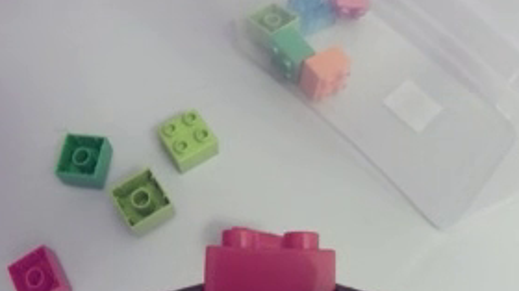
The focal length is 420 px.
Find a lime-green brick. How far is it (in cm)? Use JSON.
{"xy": [186, 136], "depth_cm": 28.2}
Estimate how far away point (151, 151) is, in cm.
29.6
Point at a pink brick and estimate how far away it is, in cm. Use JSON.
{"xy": [267, 269], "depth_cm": 9.3}
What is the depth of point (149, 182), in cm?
27.5
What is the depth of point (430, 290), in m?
0.270
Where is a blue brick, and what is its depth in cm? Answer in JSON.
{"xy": [310, 2], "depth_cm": 22.1}
